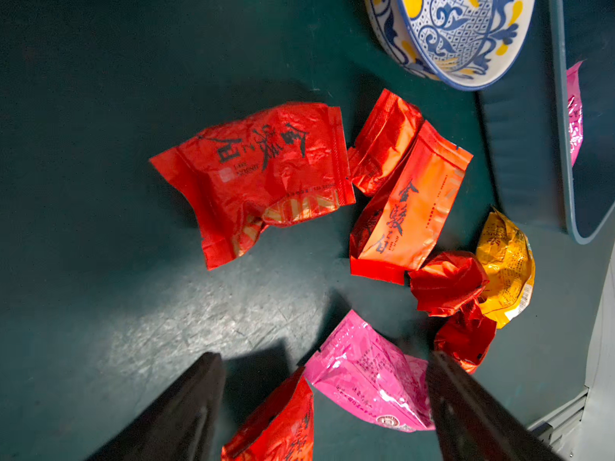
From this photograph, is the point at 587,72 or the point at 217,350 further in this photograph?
the point at 587,72

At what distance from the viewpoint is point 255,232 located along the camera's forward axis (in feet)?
0.407

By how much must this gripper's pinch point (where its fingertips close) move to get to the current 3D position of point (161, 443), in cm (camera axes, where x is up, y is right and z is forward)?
(0.1, -4.2, -3.0)

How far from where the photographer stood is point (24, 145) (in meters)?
0.106

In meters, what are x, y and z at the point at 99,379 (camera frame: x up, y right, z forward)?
(-0.065, -0.097, 0.131)

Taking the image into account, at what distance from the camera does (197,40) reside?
0.122 m

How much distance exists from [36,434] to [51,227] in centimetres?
8.7

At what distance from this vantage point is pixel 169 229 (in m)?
0.131

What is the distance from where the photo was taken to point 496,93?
17.6cm

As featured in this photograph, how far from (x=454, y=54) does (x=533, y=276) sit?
20.5 cm

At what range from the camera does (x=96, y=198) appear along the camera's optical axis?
0.118 meters

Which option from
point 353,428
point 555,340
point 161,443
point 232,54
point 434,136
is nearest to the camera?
point 161,443

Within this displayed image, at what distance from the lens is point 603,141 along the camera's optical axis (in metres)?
0.248

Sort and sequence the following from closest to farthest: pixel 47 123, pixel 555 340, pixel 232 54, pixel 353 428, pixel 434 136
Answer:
pixel 47 123
pixel 232 54
pixel 434 136
pixel 353 428
pixel 555 340

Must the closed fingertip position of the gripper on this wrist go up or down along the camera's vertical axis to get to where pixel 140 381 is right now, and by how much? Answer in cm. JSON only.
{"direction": "down", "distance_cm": 2.2}

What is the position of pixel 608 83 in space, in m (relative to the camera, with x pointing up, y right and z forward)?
(0.131, 0.285, 0.219)

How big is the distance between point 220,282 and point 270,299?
0.032 m

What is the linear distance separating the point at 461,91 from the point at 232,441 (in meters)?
0.273

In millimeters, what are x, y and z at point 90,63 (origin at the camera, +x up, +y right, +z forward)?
(63, -86, 109)

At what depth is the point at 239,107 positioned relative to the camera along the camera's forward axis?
5.30 inches

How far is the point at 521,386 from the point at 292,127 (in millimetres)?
468

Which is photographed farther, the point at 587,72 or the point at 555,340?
the point at 555,340

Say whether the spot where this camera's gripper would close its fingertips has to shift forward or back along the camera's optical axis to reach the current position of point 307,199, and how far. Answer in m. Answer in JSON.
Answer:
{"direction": "forward", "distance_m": 0.038}

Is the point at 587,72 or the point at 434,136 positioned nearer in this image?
the point at 434,136

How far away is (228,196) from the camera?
0.373 feet

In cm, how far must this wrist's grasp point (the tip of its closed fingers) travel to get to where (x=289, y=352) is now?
8.4

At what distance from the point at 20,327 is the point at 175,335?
0.186 feet
